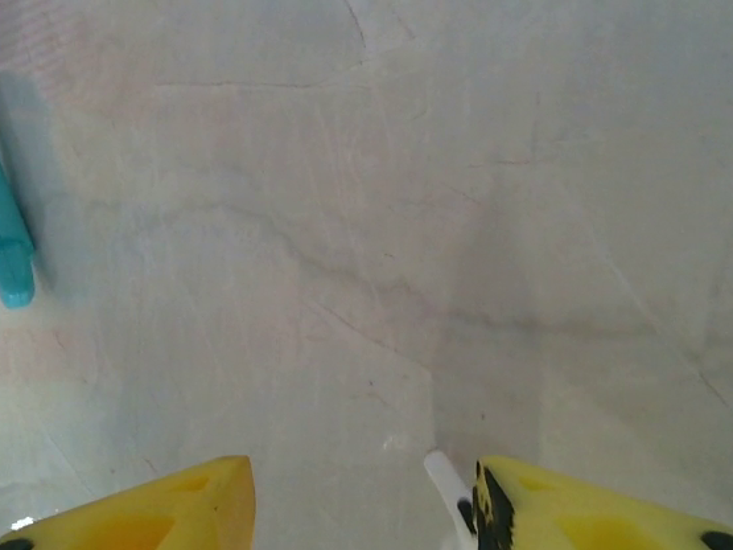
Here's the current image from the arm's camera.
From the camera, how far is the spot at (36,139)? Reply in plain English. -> It's 0.314 m away.
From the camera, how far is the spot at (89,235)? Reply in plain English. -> It's 0.264 m away.
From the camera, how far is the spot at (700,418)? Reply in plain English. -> It's 0.099 m away.
